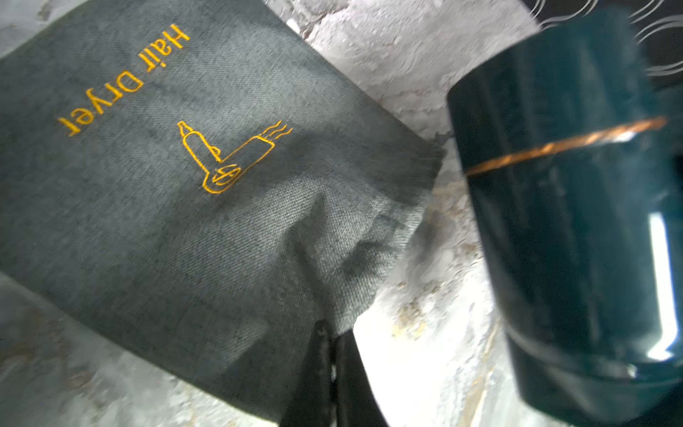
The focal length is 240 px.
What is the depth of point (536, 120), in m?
0.101
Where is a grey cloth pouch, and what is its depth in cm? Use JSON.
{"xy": [217, 190], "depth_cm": 14.5}
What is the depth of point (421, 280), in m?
0.192
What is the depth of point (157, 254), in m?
0.129
